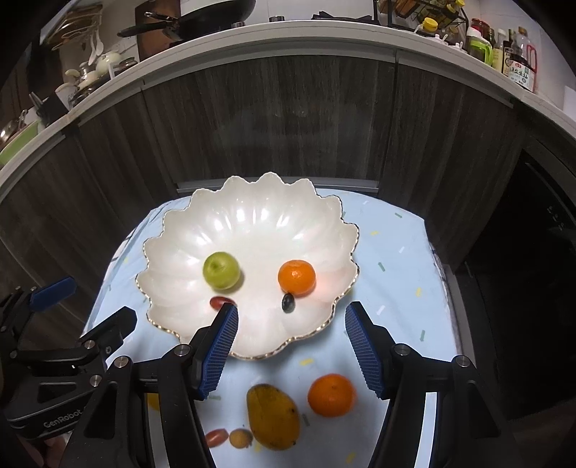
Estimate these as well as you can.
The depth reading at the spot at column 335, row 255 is 0.277 m.
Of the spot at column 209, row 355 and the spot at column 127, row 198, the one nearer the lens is the spot at column 209, row 355.
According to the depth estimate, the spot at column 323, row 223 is 0.311 m from the camera.
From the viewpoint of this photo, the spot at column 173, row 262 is 0.295 m away.
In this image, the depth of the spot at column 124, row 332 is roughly 0.105 m.
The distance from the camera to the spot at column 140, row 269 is 0.316 m.
